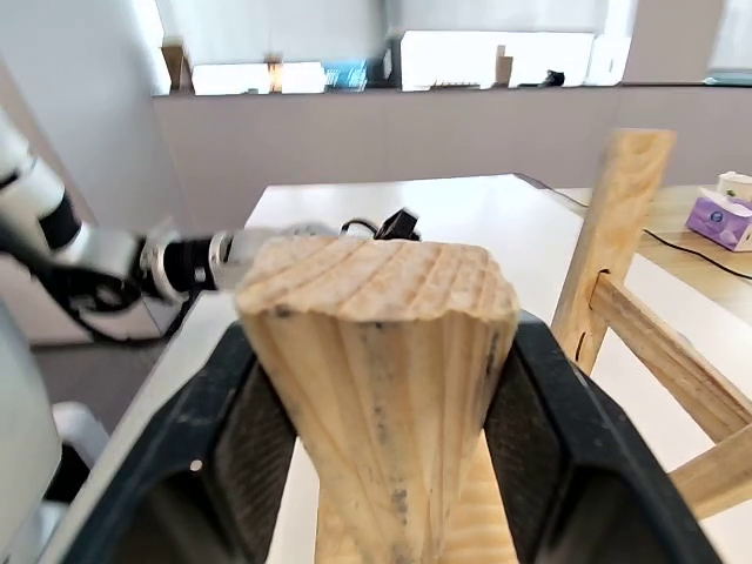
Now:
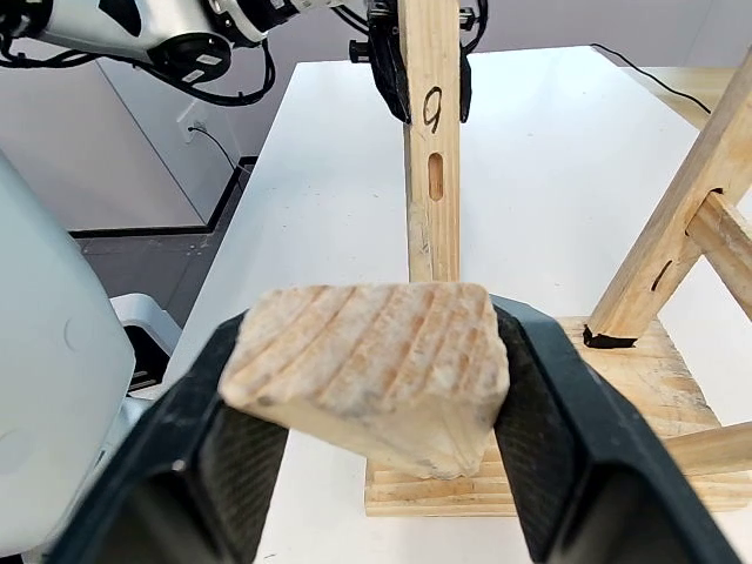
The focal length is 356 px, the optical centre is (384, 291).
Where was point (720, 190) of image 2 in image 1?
[607, 271]
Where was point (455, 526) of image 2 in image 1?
out of view
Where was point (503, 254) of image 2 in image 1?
hidden
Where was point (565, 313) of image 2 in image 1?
hidden
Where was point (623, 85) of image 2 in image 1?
[542, 202]
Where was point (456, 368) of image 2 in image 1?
moved
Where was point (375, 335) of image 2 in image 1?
moved
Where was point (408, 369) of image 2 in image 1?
moved
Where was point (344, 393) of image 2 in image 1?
moved
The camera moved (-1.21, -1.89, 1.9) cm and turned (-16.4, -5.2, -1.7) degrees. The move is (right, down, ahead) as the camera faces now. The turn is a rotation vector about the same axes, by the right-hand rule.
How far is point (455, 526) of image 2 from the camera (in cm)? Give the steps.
Match in image 1: out of view, so can't triangulate
Depth ≈ 22.7 cm
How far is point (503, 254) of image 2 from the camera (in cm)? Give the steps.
Match in image 1: hidden, so can't triangulate
Depth ≈ 38.9 cm
